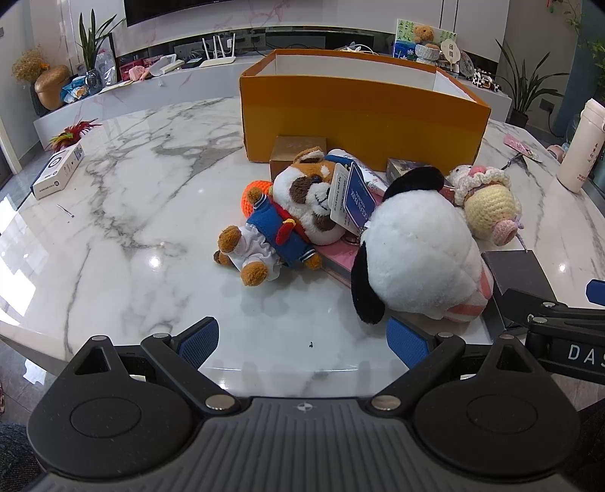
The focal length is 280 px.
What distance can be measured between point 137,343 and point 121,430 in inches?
6.72

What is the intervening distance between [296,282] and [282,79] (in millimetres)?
200

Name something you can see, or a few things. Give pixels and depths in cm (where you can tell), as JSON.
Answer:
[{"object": "brown sailor plush", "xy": [287, 220], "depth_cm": 20.2}, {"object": "white carton", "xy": [59, 170]}, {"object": "dark grey flat box", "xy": [518, 273], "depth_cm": 18.3}, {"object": "white thermos", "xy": [582, 148]}, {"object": "gold box", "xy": [295, 151]}, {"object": "open orange box", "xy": [363, 125], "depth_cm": 25.7}]

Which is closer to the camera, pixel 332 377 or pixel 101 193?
pixel 332 377

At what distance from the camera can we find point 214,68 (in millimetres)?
1319

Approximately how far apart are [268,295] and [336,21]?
5.341 ft

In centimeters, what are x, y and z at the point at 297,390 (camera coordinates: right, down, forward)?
(-0.4, 8.7, 16.8)

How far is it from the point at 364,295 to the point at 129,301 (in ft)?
0.63

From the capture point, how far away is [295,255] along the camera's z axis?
0.21m

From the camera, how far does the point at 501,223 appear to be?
193 mm

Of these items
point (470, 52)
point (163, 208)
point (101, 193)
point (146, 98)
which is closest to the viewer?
point (163, 208)

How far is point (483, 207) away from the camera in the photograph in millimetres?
196

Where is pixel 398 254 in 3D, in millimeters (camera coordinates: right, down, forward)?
(52, 0, 151)

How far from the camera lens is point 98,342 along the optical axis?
3.04 inches

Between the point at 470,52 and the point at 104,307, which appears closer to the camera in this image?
the point at 104,307

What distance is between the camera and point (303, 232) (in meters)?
0.21

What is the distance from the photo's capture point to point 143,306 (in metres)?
0.21

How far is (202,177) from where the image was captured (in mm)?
322
